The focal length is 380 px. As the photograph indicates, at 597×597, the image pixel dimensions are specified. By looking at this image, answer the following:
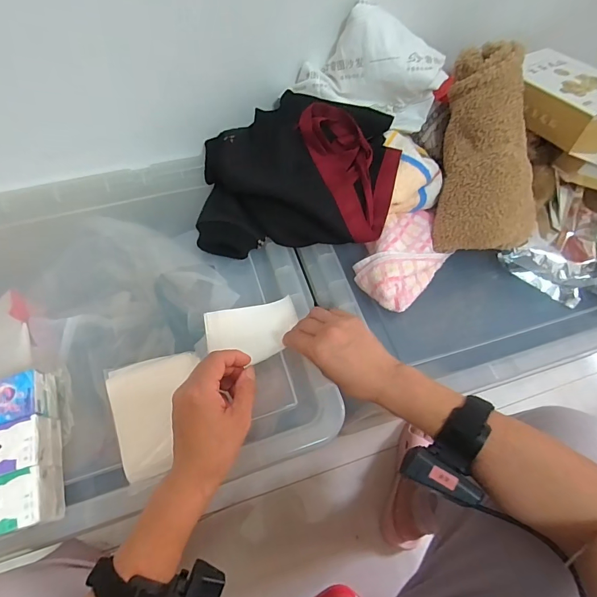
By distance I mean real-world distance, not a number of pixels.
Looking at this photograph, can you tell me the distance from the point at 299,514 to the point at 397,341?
0.411m

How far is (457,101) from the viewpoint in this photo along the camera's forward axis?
20.99 inches

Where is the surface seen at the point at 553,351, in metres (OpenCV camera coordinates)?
(0.383, 0.081, 0.570)

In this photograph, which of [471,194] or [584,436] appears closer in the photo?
[584,436]

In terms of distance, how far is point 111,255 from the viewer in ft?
1.877

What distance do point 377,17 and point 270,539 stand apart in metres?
0.890

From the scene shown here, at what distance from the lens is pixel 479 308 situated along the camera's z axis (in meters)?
0.682

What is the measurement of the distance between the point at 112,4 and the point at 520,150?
1.820 ft

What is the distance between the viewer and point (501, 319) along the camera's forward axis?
0.651m

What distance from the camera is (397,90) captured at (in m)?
0.516

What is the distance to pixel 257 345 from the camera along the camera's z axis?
467 millimetres

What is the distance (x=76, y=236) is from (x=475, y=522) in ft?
2.160

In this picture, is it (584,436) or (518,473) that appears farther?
(584,436)

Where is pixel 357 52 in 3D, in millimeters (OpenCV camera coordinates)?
(77, -323, 507)

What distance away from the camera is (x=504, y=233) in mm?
491

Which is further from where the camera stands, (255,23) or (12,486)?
(255,23)

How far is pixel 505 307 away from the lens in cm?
63.8

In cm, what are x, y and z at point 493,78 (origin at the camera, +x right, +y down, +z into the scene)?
(24.8, -28.0, 49.4)

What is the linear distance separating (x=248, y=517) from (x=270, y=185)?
0.647m

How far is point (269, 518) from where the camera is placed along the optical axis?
0.755m

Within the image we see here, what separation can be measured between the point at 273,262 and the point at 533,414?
369 millimetres

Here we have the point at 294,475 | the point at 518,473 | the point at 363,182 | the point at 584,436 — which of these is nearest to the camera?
the point at 518,473

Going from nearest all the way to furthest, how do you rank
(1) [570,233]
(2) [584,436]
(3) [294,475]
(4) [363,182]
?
(2) [584,436] < (4) [363,182] < (1) [570,233] < (3) [294,475]
